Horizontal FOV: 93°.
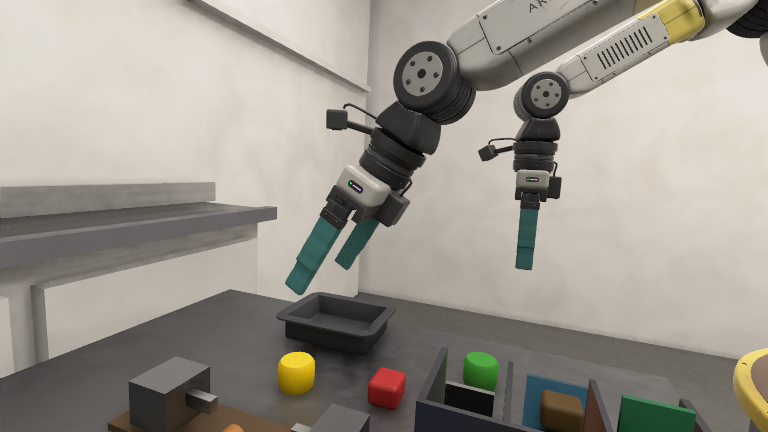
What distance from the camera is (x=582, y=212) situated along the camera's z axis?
2.728 metres

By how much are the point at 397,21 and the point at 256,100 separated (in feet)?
5.694

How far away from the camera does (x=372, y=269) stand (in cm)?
337.9

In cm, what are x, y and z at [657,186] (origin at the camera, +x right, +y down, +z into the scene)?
(189.3, -20.4, 254.9)

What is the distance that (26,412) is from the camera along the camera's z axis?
0.506 m

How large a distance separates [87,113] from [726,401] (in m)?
3.212

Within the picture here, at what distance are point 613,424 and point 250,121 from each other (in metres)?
1.845

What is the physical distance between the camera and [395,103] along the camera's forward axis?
0.394 m

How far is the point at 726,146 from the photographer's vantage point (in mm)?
2396

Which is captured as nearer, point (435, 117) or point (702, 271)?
point (435, 117)

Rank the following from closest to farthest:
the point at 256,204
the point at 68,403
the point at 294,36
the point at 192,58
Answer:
the point at 68,403, the point at 192,58, the point at 256,204, the point at 294,36

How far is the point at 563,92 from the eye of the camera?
56.5cm

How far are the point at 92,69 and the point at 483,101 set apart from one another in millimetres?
2462

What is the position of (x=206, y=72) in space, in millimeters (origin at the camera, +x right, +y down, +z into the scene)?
(-765, -619, 1588)

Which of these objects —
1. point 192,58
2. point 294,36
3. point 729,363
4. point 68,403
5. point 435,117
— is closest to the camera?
point 435,117

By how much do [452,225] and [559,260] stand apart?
0.854 meters

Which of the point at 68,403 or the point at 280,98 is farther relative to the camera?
the point at 280,98

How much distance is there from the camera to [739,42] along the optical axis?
7.613ft

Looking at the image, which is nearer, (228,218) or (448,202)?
(228,218)

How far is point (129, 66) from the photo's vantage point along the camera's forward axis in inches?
50.51

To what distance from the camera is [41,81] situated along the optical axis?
105.7 centimetres

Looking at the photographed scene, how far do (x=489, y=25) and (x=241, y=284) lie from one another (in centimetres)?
128.7

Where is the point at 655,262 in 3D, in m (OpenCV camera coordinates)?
(1.916, 0.328, 2.599)
